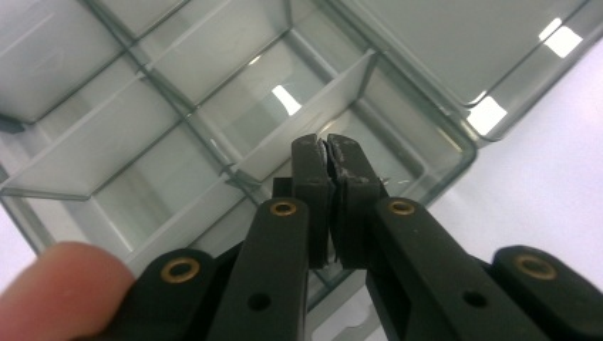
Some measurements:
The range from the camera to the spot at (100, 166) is 0.131 metres.
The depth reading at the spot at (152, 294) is 0.053 metres.
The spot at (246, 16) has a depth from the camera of 0.121 metres.
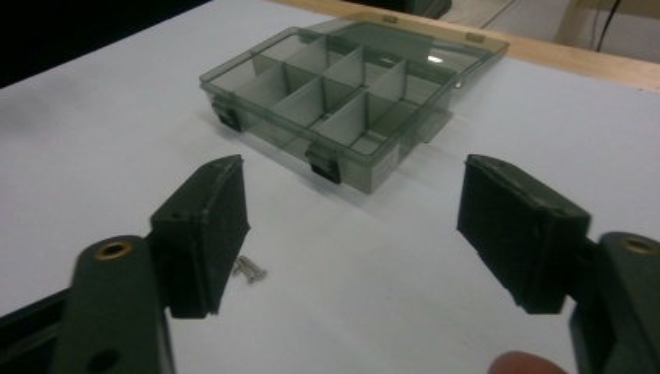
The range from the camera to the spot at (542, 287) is 0.074 metres.
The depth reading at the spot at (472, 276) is 0.203 metres.
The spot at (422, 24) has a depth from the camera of 0.431 metres.
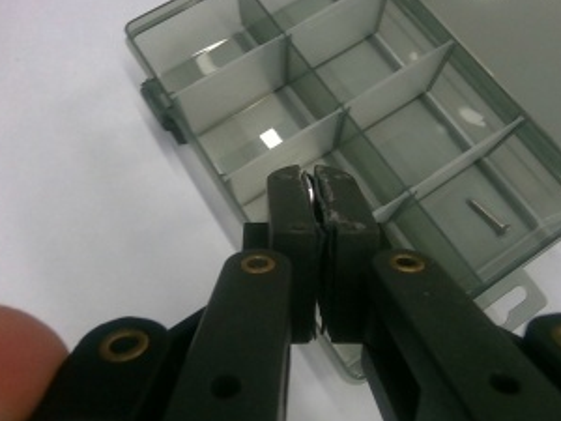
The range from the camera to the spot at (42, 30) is 0.251 metres.
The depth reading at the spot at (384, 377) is 0.072 metres.
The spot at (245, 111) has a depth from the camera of 0.229 metres.
